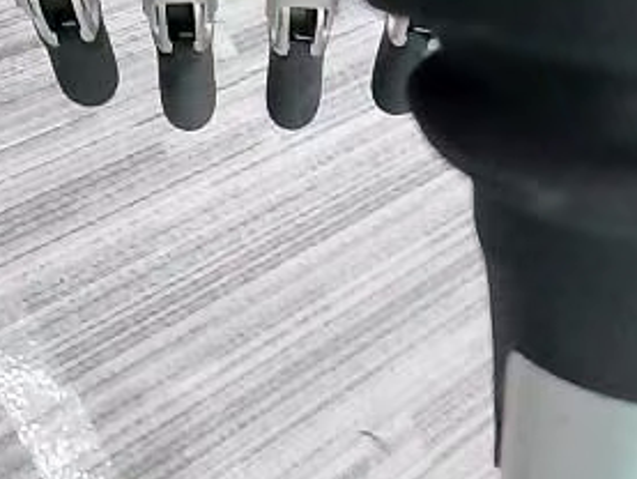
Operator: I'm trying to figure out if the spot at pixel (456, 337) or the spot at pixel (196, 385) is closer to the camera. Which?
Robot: spot at pixel (196, 385)
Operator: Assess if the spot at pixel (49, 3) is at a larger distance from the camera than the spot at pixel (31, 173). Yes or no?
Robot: No.
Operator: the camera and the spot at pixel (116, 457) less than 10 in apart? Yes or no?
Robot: No.
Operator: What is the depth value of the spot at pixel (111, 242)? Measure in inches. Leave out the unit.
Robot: 23.4
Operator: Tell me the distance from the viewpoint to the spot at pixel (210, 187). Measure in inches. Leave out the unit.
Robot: 25.2
